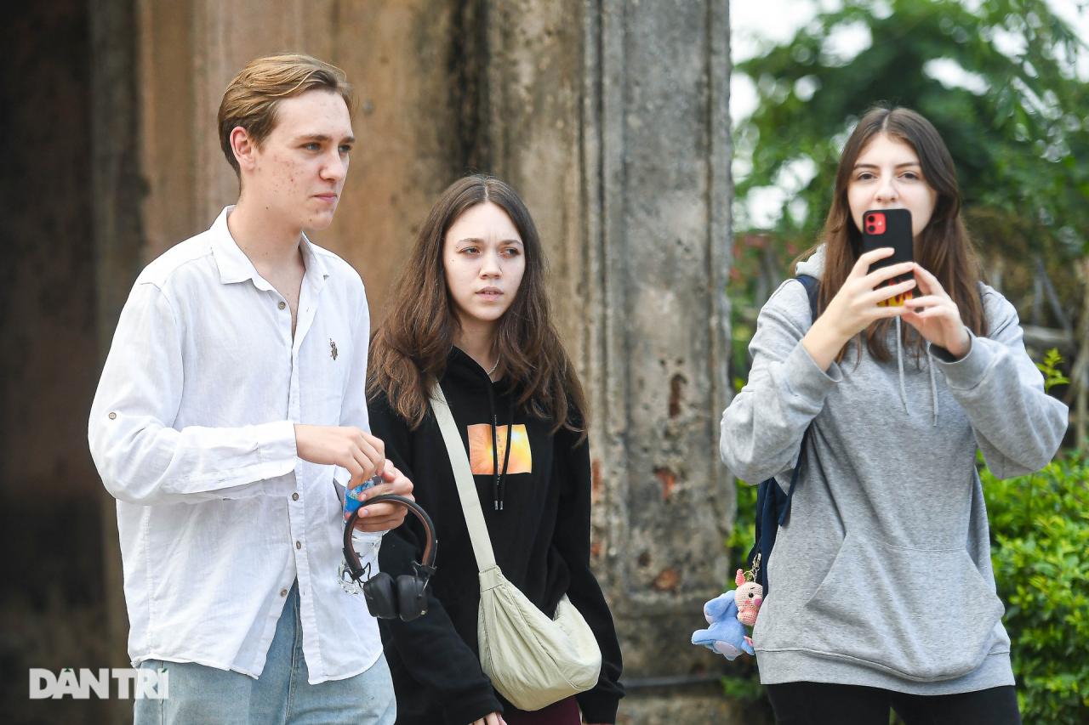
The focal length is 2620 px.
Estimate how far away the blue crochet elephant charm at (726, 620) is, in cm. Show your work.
Opposite edges: (712, 598), (733, 659)
Physical span ≈ 14.4 cm
Span in pixels = √((733 − 712)² + (659 − 598)²) = 65 px
Distance = focal length × physical span ÷ span in pixels = 2620 × 14.4 ÷ 65 = 580.4 cm
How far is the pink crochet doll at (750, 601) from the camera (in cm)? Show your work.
Opposite edges: (743, 570), (743, 625)
Physical span ≈ 11.9 cm
Span in pixels = 625 − 570 = 55 px
Distance = focal length × physical span ÷ span in pixels = 2620 × 11.9 ÷ 55 = 566.9 cm
